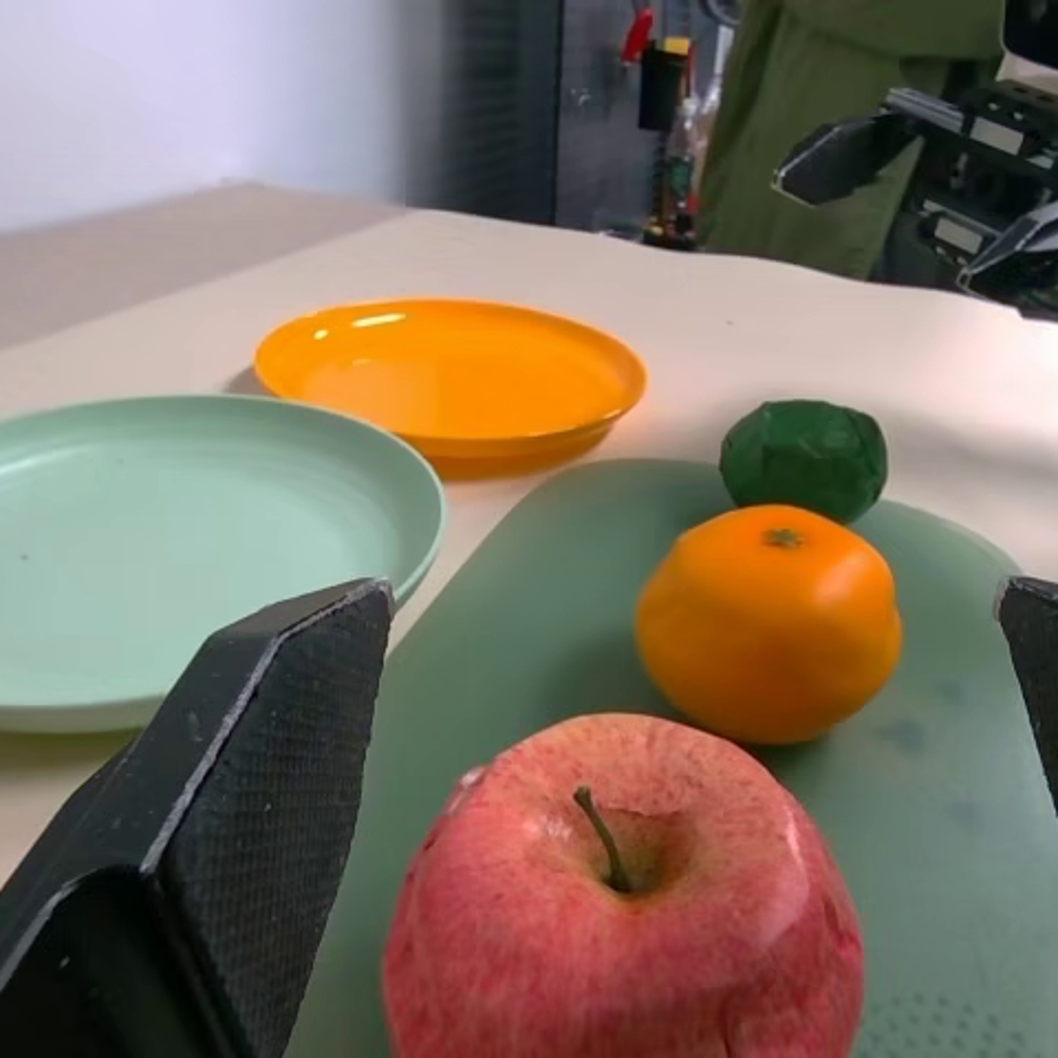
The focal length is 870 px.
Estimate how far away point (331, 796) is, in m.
0.082
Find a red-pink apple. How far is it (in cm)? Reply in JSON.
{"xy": [521, 957], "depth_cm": 11.7}
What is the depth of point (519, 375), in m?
0.474
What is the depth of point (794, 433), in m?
0.332
